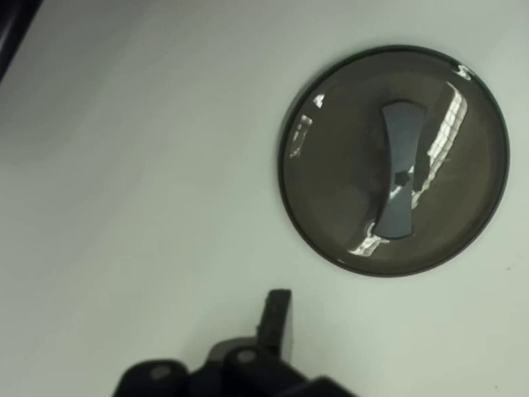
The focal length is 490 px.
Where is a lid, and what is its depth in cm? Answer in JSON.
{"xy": [395, 147], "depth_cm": 23.3}
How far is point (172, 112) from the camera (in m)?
0.223
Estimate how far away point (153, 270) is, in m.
0.251
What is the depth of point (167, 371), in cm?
10.9
